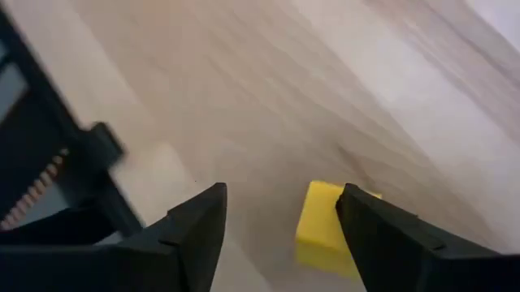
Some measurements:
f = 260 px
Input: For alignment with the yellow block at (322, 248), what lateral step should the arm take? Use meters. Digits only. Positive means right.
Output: 0.014
